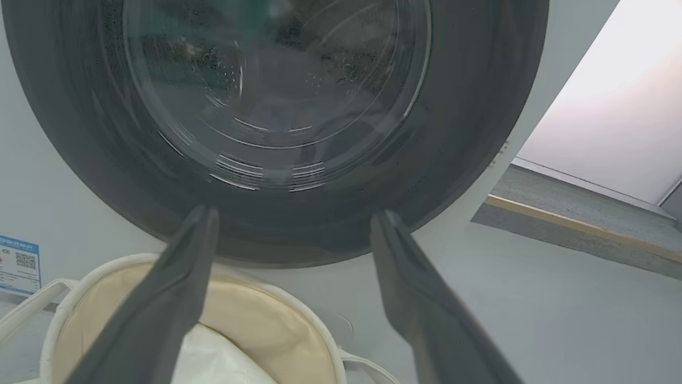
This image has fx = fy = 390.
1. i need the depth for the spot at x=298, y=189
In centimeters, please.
47.6 centimeters
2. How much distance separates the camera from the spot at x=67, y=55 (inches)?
13.3 inches
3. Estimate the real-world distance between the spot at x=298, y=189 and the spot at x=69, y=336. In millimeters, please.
290 millimeters
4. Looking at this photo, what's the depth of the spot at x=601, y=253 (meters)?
1.537 meters
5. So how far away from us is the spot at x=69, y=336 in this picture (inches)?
14.8 inches
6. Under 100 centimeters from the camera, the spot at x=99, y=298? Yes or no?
Yes
